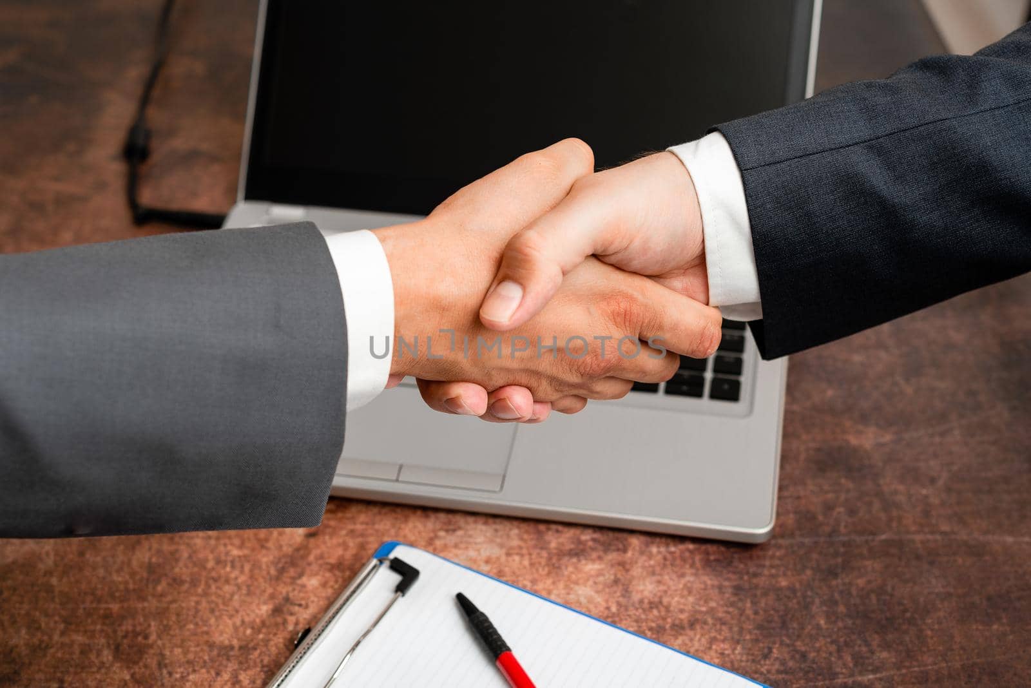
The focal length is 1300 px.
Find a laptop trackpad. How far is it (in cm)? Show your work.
Position in the image: (424, 438)
Opposite edges: (348, 426), (510, 452)
Size in the image = sqrt((510 - 348)^2 + (452 - 426)^2) = 164 px
Physical size ≈ 8.5 cm
Distance = focal length * physical size / size in the image = 1300 * 8.5 / 164 = 67.4 cm
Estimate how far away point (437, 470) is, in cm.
65.0
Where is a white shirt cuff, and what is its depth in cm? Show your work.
Position in the image: (724, 227)
Opposite edges: (705, 136), (745, 319)
Size in the image = sqrt((745 - 705)^2 + (319 - 136)^2) = 187 px
Physical size ≈ 8.9 cm
Distance = focal length * physical size / size in the image = 1300 * 8.9 / 187 = 61.9 cm
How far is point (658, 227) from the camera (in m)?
0.62
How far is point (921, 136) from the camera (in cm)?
59.7
